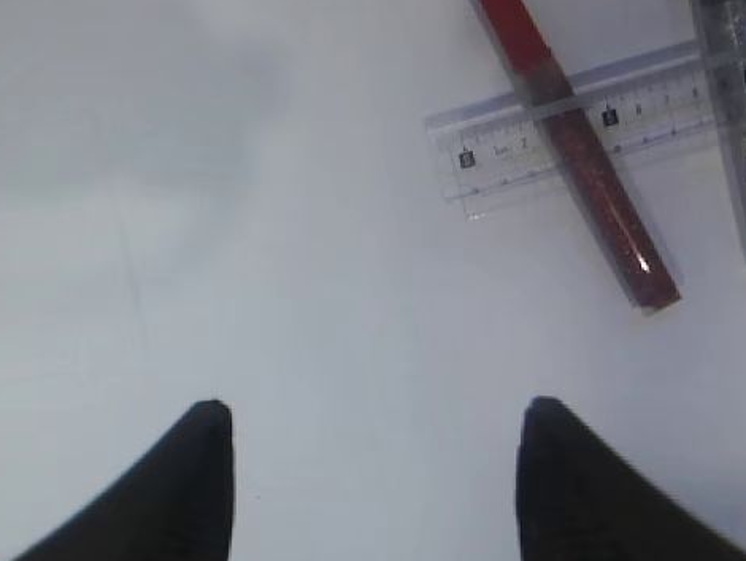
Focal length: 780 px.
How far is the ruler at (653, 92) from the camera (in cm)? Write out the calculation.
Actual size ≈ 3.6 cm
Opposite edges: (642, 55), (672, 156)
Size in pixels = √((672 − 642)² + (156 − 55)²) = 105 px
Distance = focal length × actual size ÷ size in pixels = 780 × 3.6 ÷ 105 = 26.7 cm
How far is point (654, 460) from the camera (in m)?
0.290
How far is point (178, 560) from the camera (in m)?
0.090
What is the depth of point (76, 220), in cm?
26.0
